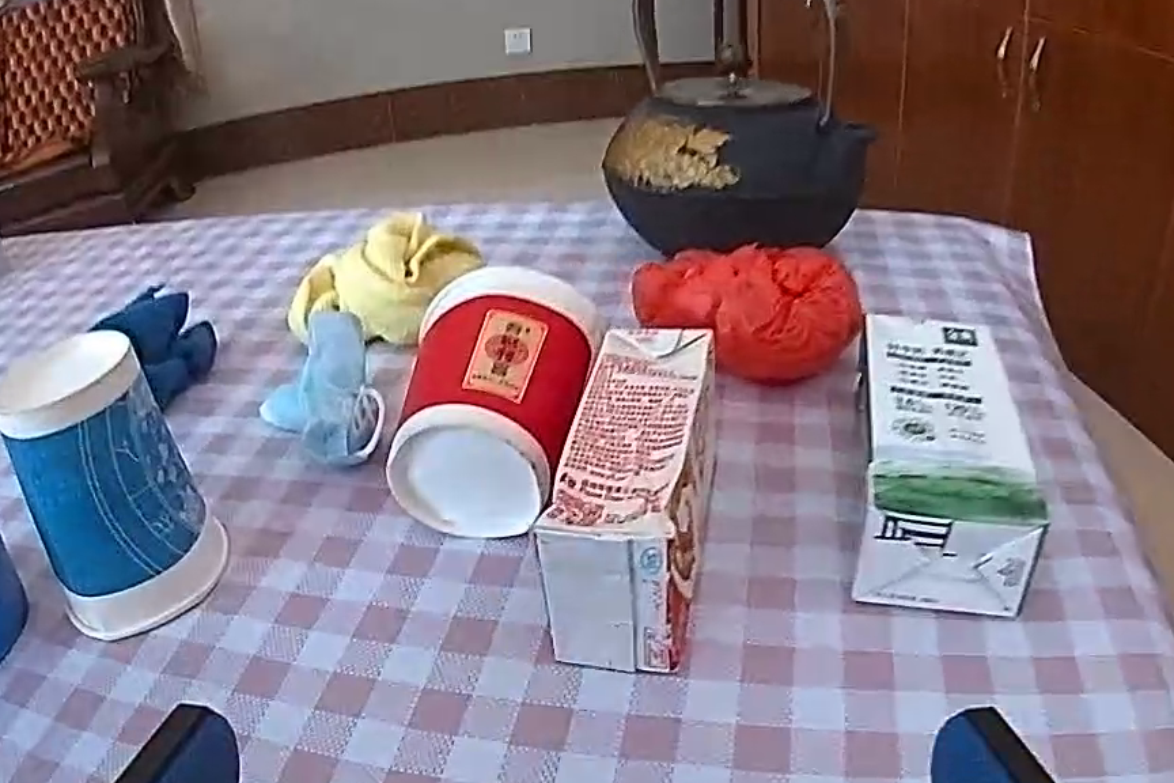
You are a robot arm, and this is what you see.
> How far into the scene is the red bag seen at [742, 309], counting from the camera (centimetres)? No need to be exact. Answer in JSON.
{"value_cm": 32}
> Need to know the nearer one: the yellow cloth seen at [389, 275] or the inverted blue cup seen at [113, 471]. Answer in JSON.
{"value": "inverted blue cup"}
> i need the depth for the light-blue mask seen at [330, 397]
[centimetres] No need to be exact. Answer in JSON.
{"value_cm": 31}
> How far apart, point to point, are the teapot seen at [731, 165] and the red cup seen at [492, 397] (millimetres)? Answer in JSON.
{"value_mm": 211}
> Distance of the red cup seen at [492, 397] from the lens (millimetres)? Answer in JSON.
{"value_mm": 253}
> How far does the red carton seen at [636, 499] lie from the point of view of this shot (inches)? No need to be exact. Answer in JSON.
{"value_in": 8}
